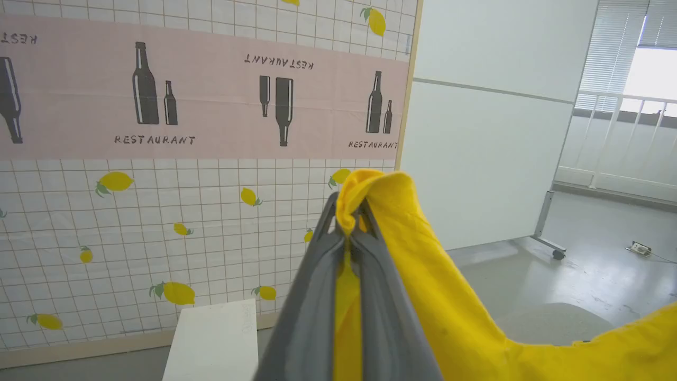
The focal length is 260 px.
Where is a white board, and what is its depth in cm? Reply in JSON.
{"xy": [215, 345], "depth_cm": 68.4}
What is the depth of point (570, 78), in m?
1.313
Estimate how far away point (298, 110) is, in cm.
72.2
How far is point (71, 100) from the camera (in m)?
0.545
